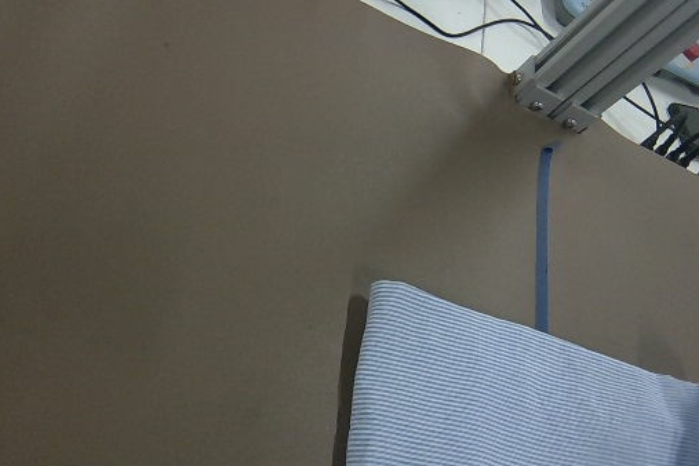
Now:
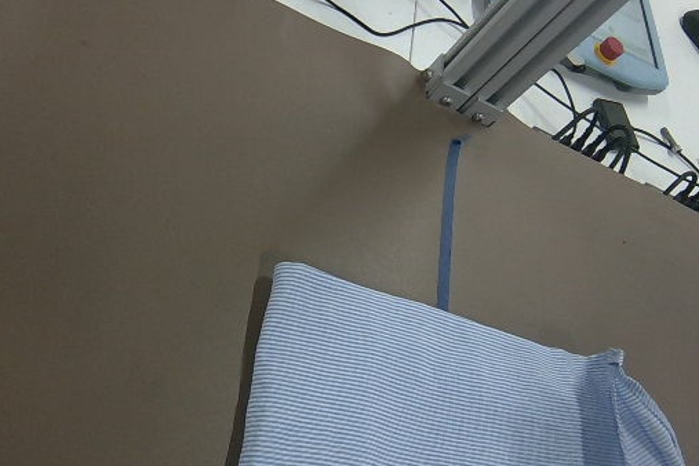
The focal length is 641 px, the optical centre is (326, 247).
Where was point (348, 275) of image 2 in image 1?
[445, 292]
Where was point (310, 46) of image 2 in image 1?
[395, 47]
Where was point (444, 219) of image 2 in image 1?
[541, 233]
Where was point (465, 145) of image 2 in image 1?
[556, 153]
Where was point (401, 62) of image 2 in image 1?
[488, 65]
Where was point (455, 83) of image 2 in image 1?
[548, 87]
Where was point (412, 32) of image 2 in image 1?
[483, 33]
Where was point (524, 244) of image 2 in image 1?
[623, 260]
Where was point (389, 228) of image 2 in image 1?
[485, 242]
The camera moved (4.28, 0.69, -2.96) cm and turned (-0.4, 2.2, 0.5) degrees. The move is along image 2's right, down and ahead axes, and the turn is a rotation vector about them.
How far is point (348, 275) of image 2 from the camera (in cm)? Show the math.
Same point in image 1: (445, 292)
Lens distortion: small
Without the rotation = (445, 292) rotated by (0.4, -2.2, -0.5) degrees = (420, 286)
Shift in x = 420 - 348 = 72 px
Pixels from centre = 420 - 326 = 94 px
Depth = (focal length * move right - pixels from centre * move ahead) / shift = (641 * 4.28 - 94 * (-2.96)) / 72 = (2743.48 - (-278.24)) / 72 = 3021.72 / 72 = 42.0 cm
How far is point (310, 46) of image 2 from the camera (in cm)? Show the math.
Same point in image 1: (395, 47)
Lens distortion: small
Without the rotation = (395, 47) rotated by (0.4, -2.2, -0.5) degrees = (369, 42)
Shift in x = 369 - 310 = 59 px
Pixels from centre = 369 - 326 = 43 px
Depth = (focal length * move right - pixels from centre * move ahead) / shift = (641 * 4.28 - 43 * (-2.96)) / 59 = (2743.48 - (-127.28)) / 59 = 2870.76 / 59 = 48.7 cm
